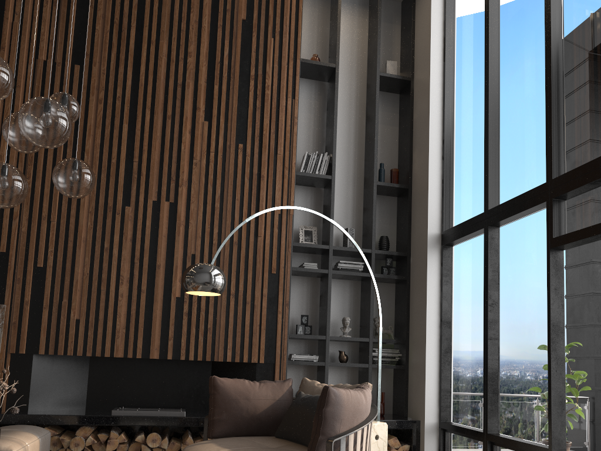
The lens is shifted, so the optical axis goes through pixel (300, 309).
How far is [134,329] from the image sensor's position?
511 centimetres

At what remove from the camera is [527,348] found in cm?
430

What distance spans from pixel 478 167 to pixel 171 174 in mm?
3144

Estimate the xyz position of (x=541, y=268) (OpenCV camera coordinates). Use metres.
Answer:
(1.97, -0.34, 4.19)

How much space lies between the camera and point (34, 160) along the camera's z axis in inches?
199

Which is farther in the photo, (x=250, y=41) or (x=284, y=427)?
(x=250, y=41)

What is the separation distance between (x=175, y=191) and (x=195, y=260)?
744 millimetres

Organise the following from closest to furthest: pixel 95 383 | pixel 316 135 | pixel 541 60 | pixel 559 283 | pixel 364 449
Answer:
pixel 364 449 < pixel 559 283 < pixel 541 60 < pixel 95 383 < pixel 316 135

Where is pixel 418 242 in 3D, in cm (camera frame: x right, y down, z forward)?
(134, -75, 584)

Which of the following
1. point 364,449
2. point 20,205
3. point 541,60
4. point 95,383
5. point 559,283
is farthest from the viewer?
point 95,383

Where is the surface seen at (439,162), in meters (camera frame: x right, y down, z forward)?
(1.56, -1.64, 5.75)

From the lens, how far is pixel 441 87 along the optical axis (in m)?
5.84

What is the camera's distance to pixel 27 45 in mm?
5120

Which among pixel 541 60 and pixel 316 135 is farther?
pixel 316 135

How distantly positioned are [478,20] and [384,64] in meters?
1.41

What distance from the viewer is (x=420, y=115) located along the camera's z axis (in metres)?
6.01

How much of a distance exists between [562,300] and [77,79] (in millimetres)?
4989

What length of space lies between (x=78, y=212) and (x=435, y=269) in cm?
374

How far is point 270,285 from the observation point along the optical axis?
17.9 ft

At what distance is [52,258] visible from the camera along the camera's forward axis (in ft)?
16.3

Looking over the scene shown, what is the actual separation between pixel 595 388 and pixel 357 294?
3359mm

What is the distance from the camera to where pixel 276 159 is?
18.4 feet

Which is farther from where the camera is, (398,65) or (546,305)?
(398,65)
